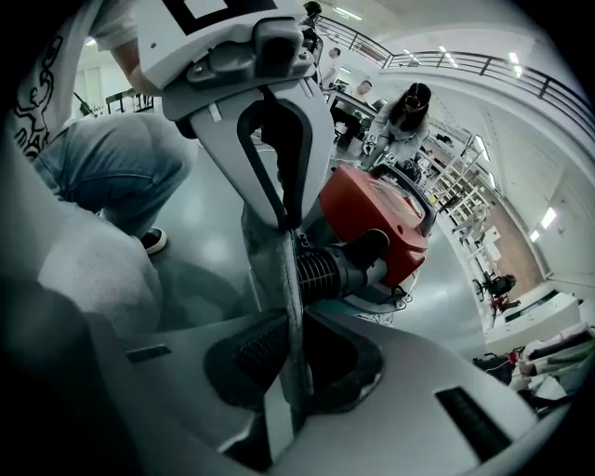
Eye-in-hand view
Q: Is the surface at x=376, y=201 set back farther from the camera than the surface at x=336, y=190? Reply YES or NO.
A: NO
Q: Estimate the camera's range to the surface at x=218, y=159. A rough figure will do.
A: Estimated at 8 cm.
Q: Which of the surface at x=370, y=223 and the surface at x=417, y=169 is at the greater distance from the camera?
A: I think the surface at x=417, y=169.
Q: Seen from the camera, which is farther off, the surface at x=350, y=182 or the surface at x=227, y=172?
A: Looks like the surface at x=350, y=182.
